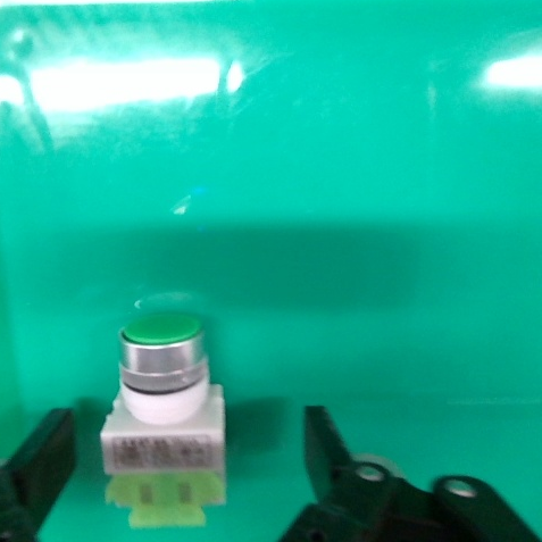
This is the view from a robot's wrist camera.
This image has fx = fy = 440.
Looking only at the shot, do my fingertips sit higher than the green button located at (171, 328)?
no
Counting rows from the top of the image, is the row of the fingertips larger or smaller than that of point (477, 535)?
smaller
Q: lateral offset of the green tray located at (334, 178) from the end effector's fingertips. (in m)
0.048 right
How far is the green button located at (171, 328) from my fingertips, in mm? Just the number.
52
